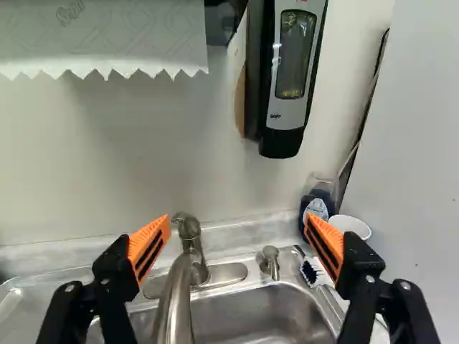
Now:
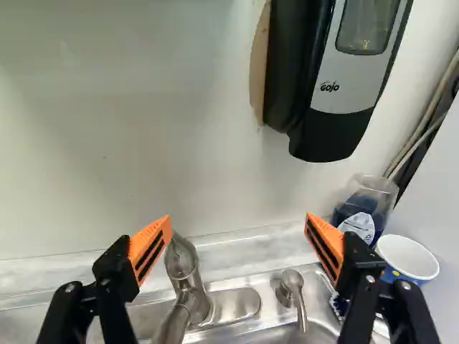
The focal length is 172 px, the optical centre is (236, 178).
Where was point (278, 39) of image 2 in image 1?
[249, 88]
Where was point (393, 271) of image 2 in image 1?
hidden
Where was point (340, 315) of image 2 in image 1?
[307, 277]
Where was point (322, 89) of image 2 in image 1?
[271, 116]
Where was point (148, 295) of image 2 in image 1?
[159, 270]
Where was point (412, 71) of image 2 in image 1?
[340, 102]
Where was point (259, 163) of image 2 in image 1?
[243, 164]
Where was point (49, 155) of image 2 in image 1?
[102, 157]
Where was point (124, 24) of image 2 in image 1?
[160, 80]
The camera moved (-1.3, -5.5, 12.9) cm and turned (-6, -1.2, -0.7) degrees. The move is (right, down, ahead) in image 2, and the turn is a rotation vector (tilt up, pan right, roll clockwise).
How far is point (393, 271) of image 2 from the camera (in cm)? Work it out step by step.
In image 1: hidden, so can't triangulate
Estimated depth ≈ 27.2 cm
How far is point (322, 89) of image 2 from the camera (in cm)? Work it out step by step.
In image 1: (271, 116)
Lens distortion: small
Without the rotation = (271, 116) rotated by (6, 1.2, 0.7) degrees = (277, 95)
Disparity in x = 277 − 322 = -45 px
Pixels from centre = 277 − 236 = 41 px
Depth = (focal length × move right − pixels from centre × move ahead) / disparity = (172 × (-1.3) − 41 × 12.9) / (-45) = (-223.6 − 528.9) / (-45) = -752.5 / (-45) = 16.7 cm
